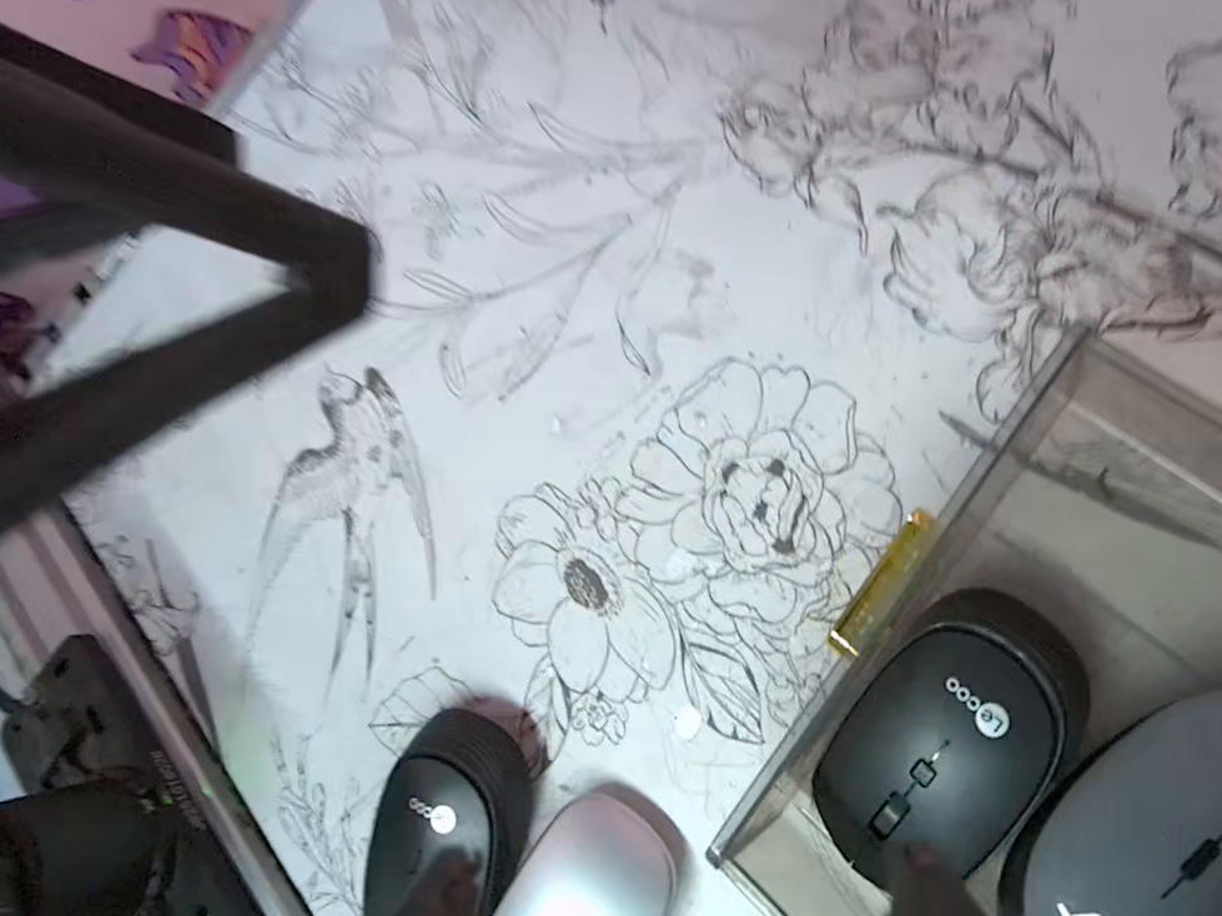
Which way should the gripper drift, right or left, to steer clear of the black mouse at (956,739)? left
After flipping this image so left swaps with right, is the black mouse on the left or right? left
